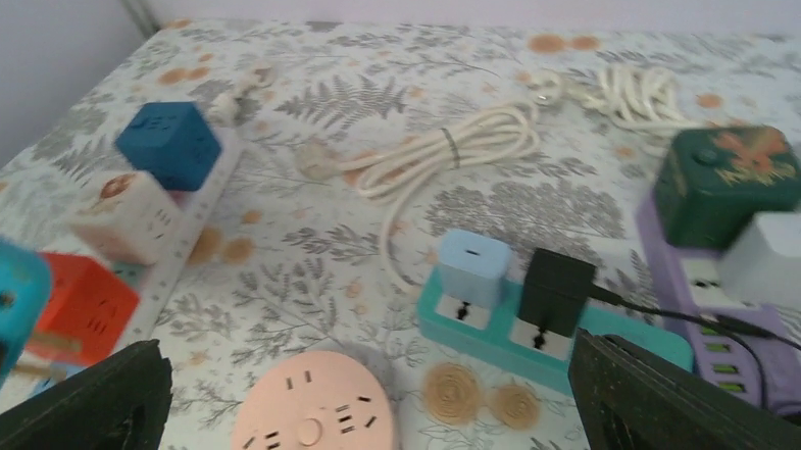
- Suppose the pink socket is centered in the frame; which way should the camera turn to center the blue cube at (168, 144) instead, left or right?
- left
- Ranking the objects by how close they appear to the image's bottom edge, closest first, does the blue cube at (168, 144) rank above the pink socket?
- no
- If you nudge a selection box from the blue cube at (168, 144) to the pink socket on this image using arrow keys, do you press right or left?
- right
